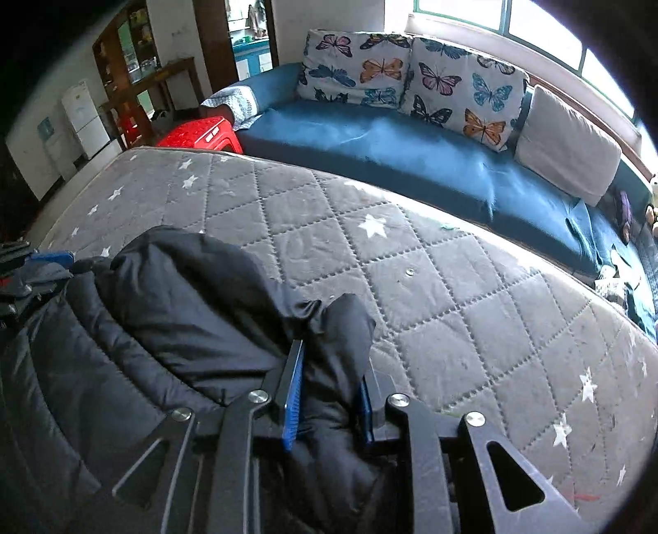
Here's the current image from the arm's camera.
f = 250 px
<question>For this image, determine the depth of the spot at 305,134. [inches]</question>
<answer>about 36.2 in</answer>
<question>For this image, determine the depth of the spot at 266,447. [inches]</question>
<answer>about 2.4 in</answer>
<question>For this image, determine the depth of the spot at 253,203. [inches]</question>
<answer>about 7.4 in</answer>
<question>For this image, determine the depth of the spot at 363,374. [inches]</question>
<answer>about 3.7 in</answer>
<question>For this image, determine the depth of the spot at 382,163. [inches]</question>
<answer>about 31.9 in</answer>
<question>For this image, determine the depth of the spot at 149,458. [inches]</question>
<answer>about 1.7 in</answer>
